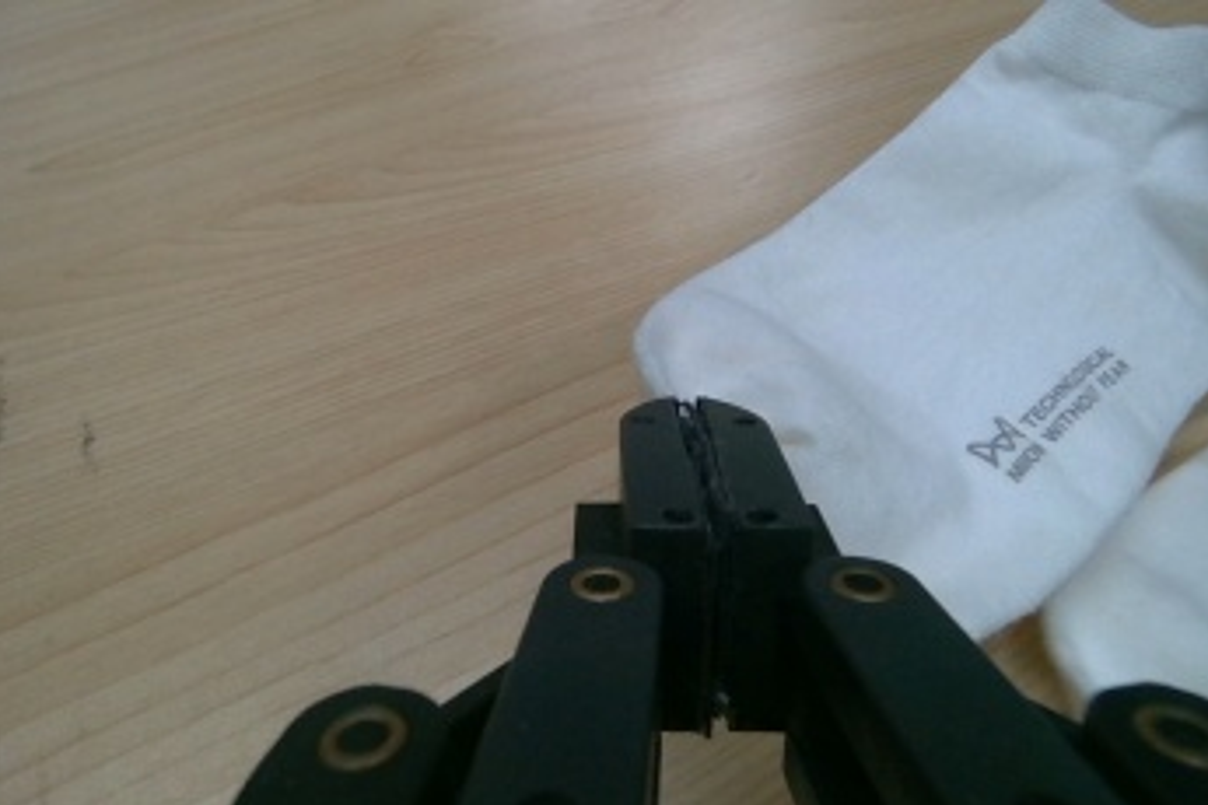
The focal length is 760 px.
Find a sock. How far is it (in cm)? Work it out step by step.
Position in the image: (978, 327)
Edges: (898, 140), (1150, 467)
Size in the image = √((1150 - 898)² + (467 - 140)²) = 413 px
Real size ≈ 8.1 cm
Distance = focal length · real size / size in the image = 760 · 8.1 / 413 = 14.9 cm
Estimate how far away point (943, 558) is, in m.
0.107
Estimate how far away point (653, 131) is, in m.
0.237
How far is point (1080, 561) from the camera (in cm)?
11.5
